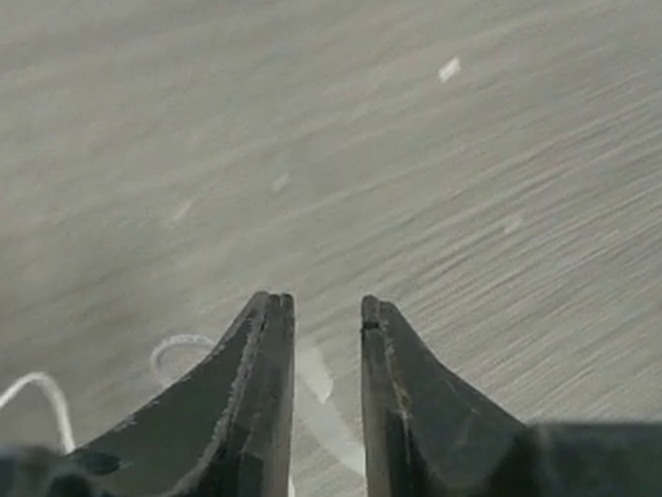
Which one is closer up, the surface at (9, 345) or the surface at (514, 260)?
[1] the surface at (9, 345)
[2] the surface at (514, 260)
[1] the surface at (9, 345)
